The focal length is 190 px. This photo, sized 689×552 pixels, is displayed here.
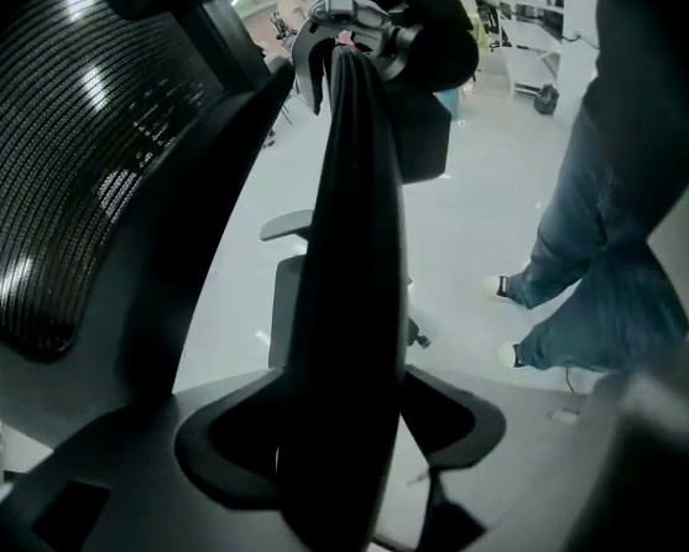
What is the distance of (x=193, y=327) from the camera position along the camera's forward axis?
183.3 centimetres

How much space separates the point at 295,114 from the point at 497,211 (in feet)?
11.818

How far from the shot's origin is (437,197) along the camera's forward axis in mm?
1170

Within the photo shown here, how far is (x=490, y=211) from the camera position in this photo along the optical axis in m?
0.991

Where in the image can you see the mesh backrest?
(52,170)

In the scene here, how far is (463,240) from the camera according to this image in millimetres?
1011

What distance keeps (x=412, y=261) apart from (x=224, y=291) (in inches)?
71.85

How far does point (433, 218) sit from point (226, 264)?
2080 mm

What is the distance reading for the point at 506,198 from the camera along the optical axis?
0.965 metres

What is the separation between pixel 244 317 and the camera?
152.7cm

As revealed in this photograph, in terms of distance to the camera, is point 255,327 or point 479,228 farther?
point 255,327

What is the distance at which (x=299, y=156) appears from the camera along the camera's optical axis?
6.732 feet

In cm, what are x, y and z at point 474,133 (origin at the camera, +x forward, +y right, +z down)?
(122.5, 115.6, -126.4)

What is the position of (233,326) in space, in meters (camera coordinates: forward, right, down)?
(1.553, -1.035, 0.469)

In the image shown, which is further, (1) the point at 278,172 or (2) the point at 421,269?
(1) the point at 278,172

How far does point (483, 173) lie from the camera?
3.561 feet

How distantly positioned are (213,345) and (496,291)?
7.643 ft

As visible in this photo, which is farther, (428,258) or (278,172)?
(278,172)
